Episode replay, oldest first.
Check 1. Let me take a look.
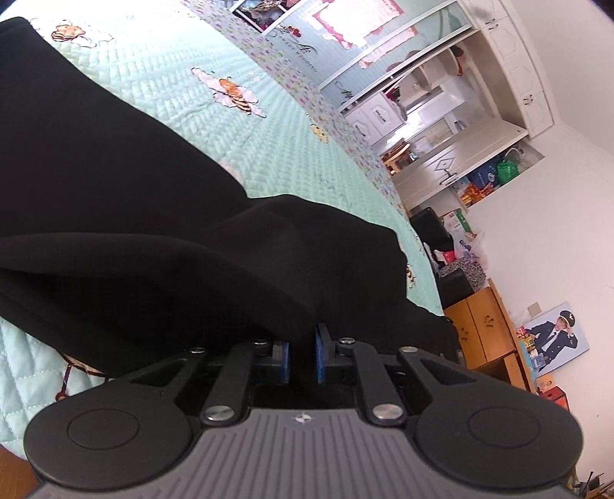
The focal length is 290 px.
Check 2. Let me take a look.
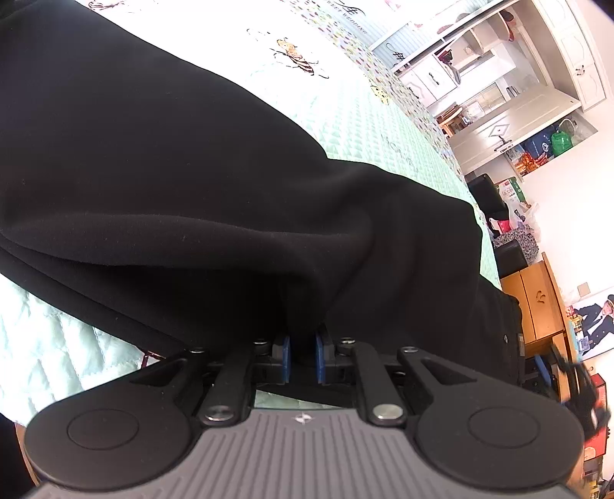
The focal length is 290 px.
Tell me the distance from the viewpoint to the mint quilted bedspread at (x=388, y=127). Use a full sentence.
The distance from the camera to the mint quilted bedspread at (x=388, y=127) is 0.56 metres.
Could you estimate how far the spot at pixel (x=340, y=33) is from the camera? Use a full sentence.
The distance from the camera to the spot at pixel (x=340, y=33) is 0.89 metres.
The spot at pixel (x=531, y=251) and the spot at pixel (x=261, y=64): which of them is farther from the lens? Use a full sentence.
Of the spot at pixel (x=531, y=251) and the spot at pixel (x=261, y=64), the one sitting further away is the spot at pixel (x=531, y=251).
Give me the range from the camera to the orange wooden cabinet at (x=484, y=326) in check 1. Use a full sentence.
The camera is separated from the orange wooden cabinet at (x=484, y=326) in check 1 by 1.19 metres.
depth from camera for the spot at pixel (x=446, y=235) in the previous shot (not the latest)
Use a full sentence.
The spot at pixel (x=446, y=235) in the previous shot (not the latest) lies at roughly 1.89 metres from the camera.
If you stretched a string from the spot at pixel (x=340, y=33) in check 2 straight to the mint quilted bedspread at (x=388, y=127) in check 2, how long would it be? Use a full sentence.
The spot at pixel (x=340, y=33) in check 2 and the mint quilted bedspread at (x=388, y=127) in check 2 sit about 0.72 metres from each other.
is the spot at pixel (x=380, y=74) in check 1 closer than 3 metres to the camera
yes
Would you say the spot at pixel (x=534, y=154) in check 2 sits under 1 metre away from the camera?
no
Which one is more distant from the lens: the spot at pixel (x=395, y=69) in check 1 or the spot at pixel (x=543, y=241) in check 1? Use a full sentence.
Of the spot at pixel (x=395, y=69) in check 1 and the spot at pixel (x=543, y=241) in check 1, the one sitting further away is the spot at pixel (x=395, y=69) in check 1.
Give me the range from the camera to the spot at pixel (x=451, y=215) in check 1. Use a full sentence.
Measured from the camera, the spot at pixel (x=451, y=215) in check 1 is 2.17 metres away.
